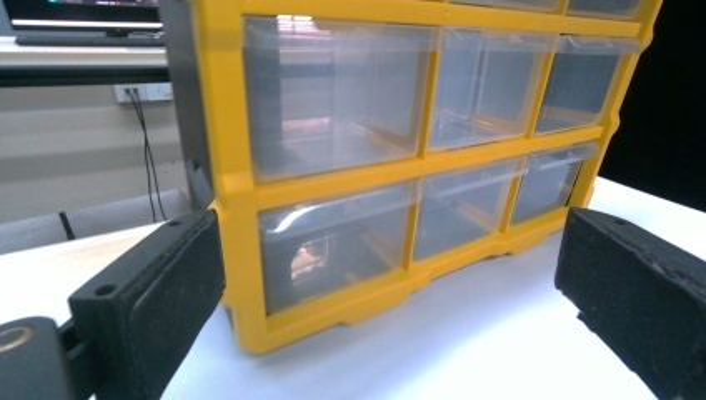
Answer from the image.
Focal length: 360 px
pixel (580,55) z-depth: 30.0 centimetres
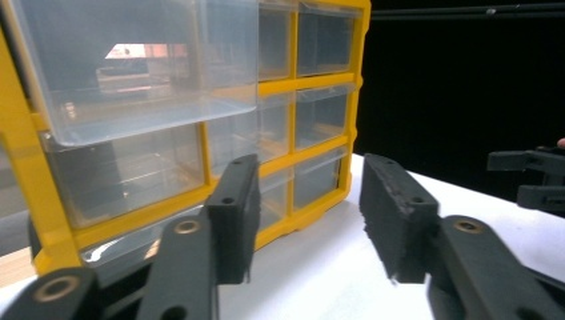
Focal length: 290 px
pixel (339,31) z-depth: 37.1 centimetres
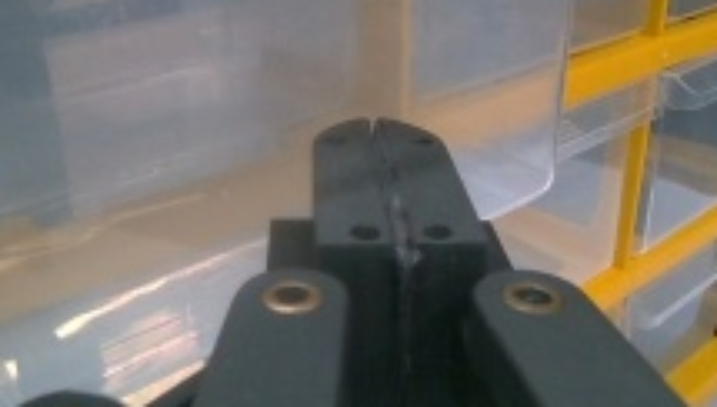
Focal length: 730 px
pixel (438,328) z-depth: 8.8 centimetres
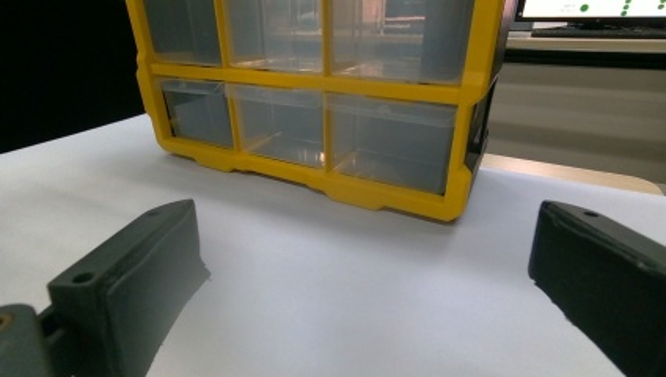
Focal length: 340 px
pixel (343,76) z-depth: 29.9 centimetres
